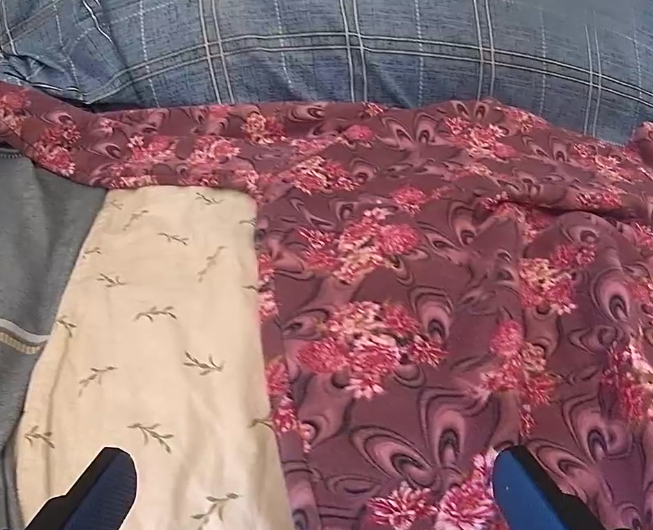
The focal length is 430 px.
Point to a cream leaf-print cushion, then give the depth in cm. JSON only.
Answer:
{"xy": [155, 373], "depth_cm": 20.3}

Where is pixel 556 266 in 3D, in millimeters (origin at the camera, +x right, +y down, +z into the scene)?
(141, -3, 237)

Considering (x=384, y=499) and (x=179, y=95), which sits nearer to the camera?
(x=384, y=499)

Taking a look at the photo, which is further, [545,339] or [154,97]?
[154,97]

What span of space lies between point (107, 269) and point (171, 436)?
14.0 cm

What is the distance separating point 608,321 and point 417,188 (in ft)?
0.542

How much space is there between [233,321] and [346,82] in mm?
306

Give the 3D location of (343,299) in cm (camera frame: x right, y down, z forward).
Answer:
(0.9, 1.8, 21.9)

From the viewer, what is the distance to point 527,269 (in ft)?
0.786

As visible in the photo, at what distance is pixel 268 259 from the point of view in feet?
0.799

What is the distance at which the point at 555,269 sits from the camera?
0.773ft

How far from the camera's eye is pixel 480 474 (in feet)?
0.502

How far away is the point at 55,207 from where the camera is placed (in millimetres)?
305

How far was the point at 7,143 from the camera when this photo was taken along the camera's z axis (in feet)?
0.954

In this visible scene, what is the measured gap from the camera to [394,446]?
16.6 centimetres

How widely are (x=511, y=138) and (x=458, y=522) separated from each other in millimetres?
358

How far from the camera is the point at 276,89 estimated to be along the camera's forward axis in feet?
1.382

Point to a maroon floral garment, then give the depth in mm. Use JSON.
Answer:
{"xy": [473, 317], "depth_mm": 209}
